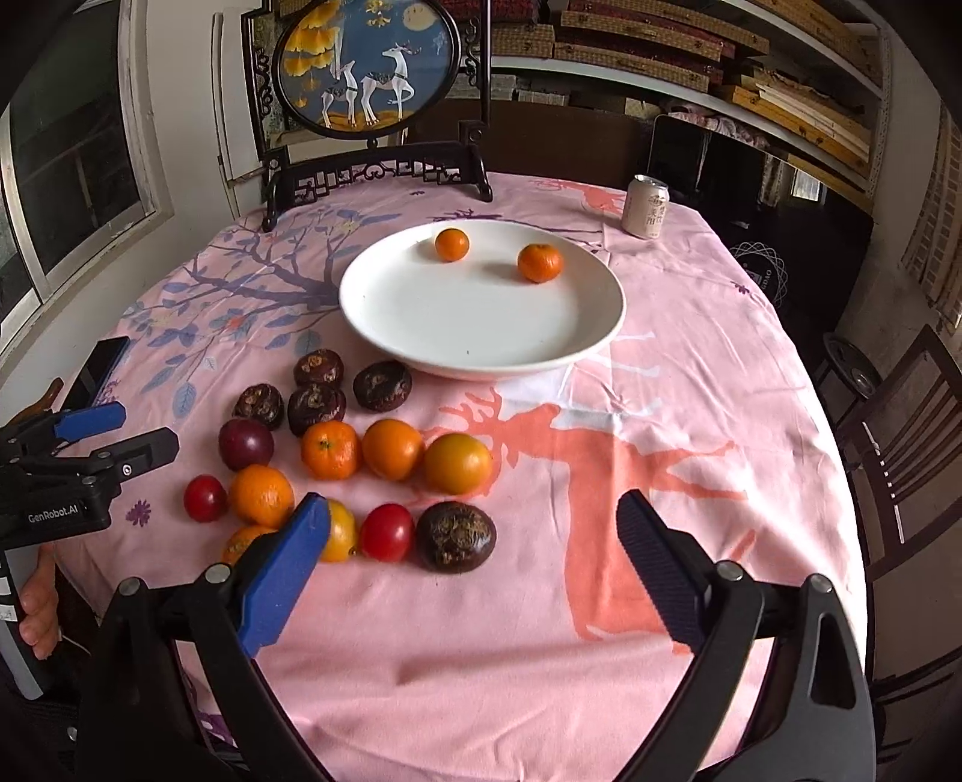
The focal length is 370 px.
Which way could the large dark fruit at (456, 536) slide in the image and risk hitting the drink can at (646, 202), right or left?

right

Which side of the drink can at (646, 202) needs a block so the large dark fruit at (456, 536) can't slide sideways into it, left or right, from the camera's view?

left

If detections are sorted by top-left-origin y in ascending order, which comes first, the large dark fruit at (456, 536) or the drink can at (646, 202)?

the drink can

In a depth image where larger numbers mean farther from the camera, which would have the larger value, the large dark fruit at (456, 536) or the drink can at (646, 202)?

the drink can

